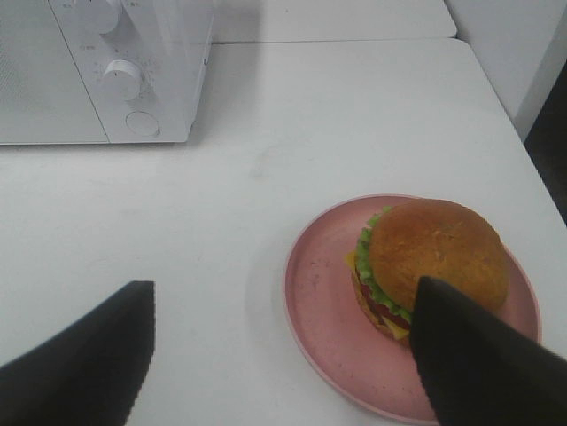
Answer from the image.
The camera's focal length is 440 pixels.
Should someone behind the camera, looking the same way, grab the burger with their left or right hand if they want to reach across their body?
Left
Which half, bottom or top, does the burger occupy after the frame is given a three-quarter turn anticlockwise?
Bottom
